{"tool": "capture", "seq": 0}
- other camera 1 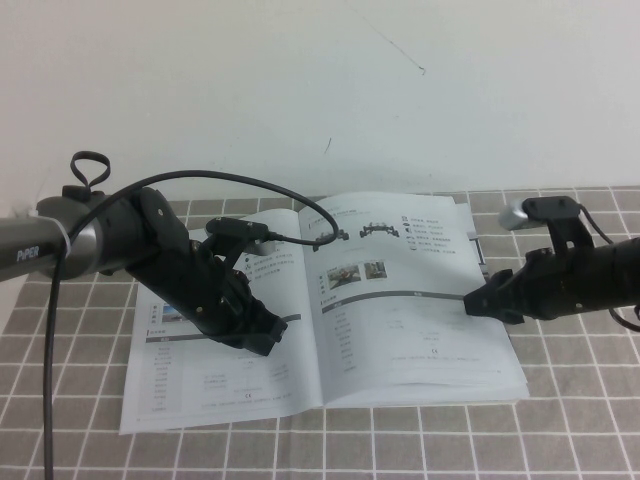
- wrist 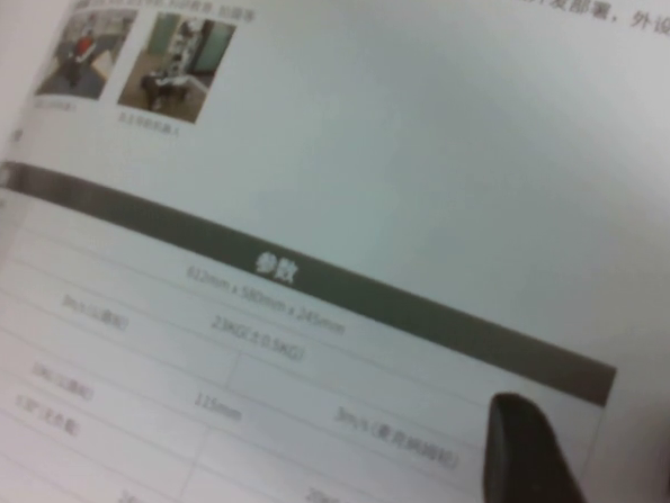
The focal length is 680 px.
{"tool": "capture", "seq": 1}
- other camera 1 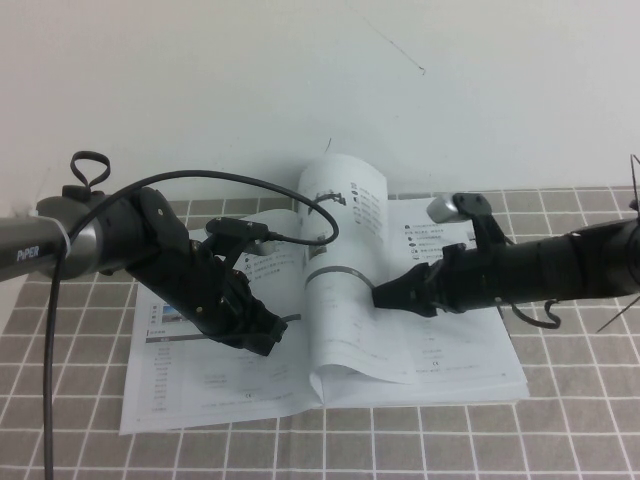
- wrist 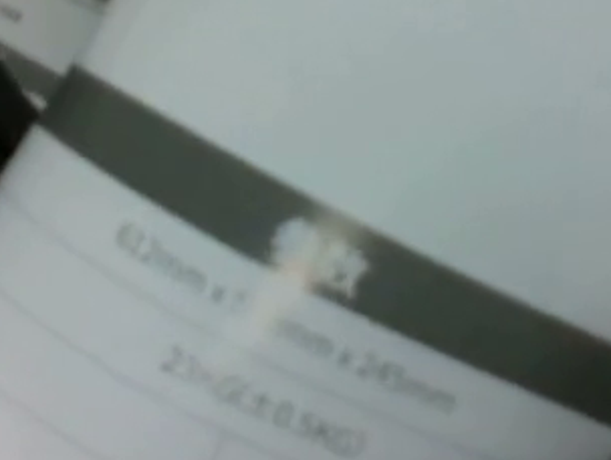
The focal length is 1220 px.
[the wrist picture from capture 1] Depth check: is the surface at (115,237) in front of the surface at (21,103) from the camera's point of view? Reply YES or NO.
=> YES
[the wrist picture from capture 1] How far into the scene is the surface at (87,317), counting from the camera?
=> Its depth is about 12.8 cm.
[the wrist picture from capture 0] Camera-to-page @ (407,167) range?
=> The page @ (407,167) sits about 14.0 cm away.
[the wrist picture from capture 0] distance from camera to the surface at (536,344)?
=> Close to 12.6 cm.
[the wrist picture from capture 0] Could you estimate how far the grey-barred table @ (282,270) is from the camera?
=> 14.1 cm or so.
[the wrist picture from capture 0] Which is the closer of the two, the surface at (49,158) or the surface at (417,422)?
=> the surface at (417,422)
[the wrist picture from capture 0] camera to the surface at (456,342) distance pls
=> Close to 12.9 cm.
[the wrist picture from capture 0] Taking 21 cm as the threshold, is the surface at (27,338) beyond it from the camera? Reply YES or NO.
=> NO
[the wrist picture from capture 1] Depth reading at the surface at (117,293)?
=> 12.7 cm, roughly.
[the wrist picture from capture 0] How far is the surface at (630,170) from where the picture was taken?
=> That's 13.1 cm.
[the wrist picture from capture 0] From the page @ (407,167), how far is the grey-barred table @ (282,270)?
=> 3.4 cm or so.
